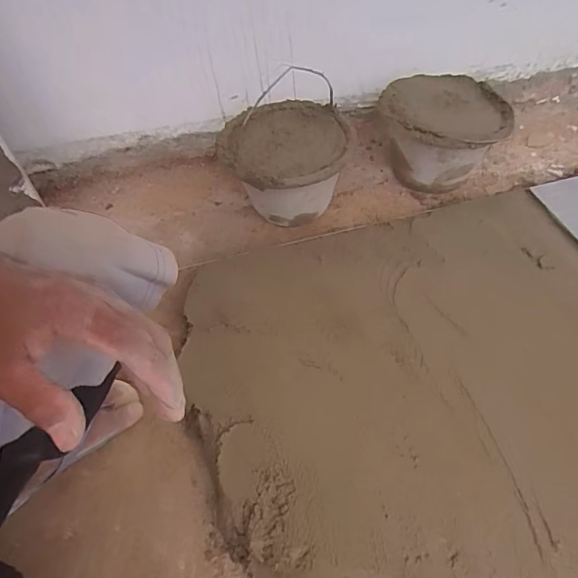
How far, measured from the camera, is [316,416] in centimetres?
61.6

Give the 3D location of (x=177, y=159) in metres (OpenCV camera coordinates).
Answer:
(-0.259, -0.303, 1.016)

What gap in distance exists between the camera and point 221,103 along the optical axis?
0.923 metres

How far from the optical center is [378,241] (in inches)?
31.04

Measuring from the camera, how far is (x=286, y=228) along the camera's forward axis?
2.912ft

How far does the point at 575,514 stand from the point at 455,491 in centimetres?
13.5

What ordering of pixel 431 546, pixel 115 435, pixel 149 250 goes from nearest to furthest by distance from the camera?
pixel 149 250 → pixel 431 546 → pixel 115 435

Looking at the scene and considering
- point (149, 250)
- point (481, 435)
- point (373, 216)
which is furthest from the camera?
point (373, 216)

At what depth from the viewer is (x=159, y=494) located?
60.8 centimetres

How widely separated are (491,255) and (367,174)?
350mm

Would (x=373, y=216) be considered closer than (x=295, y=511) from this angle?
No

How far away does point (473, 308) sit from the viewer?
67.7 centimetres

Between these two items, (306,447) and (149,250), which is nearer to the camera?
(149,250)

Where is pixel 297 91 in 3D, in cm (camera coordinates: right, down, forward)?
(1.8, -38.3, 82.7)

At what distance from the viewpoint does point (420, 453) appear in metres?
0.578

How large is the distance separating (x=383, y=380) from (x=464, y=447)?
133mm

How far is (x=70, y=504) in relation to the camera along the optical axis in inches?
24.05

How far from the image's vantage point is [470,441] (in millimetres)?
579

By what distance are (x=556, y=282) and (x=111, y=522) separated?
2.431ft

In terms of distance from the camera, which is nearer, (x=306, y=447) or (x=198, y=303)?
(x=306, y=447)

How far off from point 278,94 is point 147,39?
29.4 centimetres

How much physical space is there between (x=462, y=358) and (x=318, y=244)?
1.034ft

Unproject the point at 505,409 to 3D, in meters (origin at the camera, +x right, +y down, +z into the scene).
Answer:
(0.293, 0.161, 0.594)
